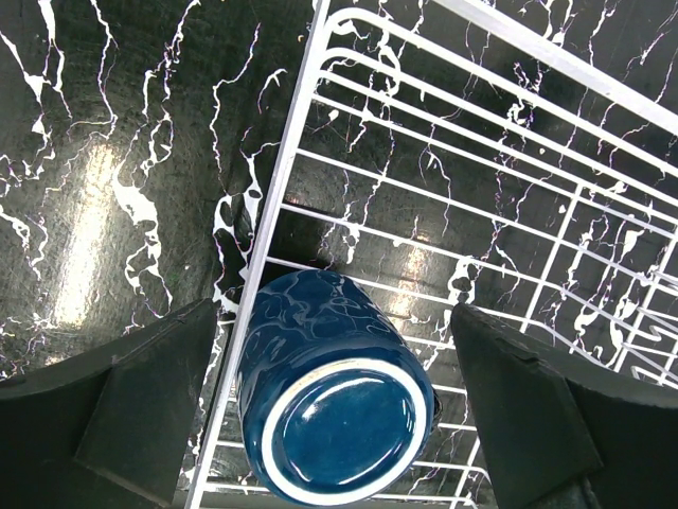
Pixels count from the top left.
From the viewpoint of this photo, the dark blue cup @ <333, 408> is 16.4 cm away.
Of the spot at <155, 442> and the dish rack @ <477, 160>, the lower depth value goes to the spot at <155, 442>.
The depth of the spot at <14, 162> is 20.1 cm.
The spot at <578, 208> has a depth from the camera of 31.2 cm.
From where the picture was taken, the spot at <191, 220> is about 23.2 cm away.
